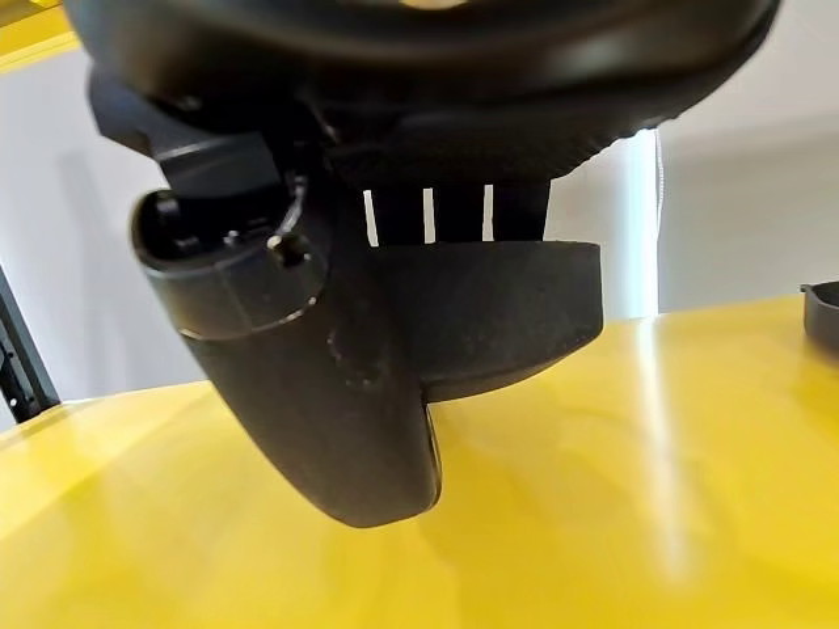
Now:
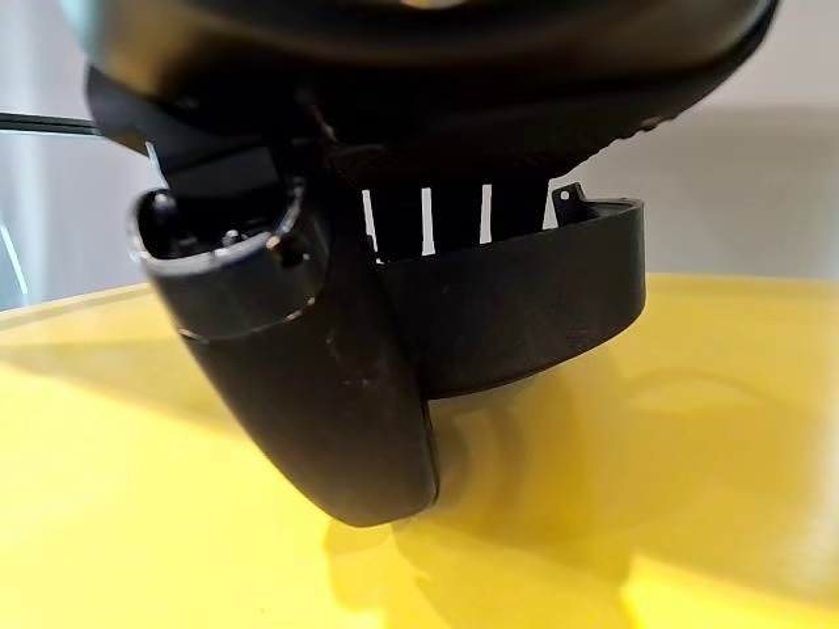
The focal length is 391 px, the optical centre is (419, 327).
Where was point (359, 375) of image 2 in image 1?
on the gripper
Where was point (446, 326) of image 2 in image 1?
moved
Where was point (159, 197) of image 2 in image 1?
on the gripper
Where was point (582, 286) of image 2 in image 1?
moved
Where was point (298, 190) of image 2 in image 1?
on the gripper
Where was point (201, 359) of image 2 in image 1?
on the gripper
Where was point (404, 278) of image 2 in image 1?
on the gripper
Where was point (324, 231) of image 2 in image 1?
on the gripper
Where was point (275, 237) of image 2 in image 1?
on the gripper
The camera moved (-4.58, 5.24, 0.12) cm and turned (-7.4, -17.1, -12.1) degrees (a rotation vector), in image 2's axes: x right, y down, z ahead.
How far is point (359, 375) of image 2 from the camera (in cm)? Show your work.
Same point in image 1: it moves with the camera, so can't triangulate
Depth by eye: about 5.7 cm
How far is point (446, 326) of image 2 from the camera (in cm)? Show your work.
Same point in image 1: it moved, so can't triangulate
Depth by eye: about 7.1 cm
